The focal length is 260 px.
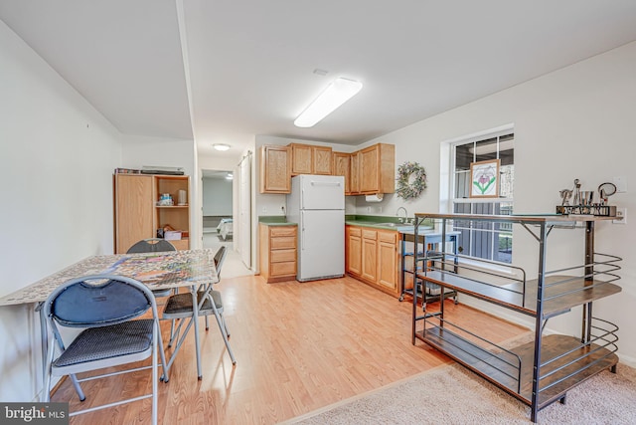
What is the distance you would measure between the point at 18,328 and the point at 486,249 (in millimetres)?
4058

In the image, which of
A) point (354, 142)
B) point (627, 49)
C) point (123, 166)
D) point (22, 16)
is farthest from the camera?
point (354, 142)

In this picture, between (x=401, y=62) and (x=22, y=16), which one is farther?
(x=401, y=62)

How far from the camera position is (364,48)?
81.1 inches

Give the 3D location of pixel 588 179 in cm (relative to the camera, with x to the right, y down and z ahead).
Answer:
(227, -27, 221)

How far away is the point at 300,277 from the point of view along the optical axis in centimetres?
422

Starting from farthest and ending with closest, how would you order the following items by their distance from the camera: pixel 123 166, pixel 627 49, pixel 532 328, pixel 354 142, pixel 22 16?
1. pixel 354 142
2. pixel 123 166
3. pixel 532 328
4. pixel 627 49
5. pixel 22 16

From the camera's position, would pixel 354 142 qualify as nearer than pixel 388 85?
No

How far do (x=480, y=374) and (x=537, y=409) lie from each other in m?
0.33

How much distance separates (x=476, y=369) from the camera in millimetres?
1819

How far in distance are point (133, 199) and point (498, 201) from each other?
14.4 feet

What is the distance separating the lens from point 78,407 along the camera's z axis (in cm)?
162

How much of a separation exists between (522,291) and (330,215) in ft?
9.32

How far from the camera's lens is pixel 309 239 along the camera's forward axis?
4.22 meters

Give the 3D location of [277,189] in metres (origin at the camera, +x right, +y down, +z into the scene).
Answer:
(-0.67, -0.38, 4.39)

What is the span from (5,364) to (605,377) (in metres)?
3.73

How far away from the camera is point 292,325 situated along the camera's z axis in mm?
2725

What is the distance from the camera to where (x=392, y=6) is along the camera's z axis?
163cm

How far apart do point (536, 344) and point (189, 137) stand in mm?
4350

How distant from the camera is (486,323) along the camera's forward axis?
9.00ft

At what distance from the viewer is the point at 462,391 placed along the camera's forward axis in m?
1.75

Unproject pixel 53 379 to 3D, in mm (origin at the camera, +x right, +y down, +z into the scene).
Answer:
(-1760, 1109, 1758)

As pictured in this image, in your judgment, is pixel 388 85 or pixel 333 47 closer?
pixel 333 47
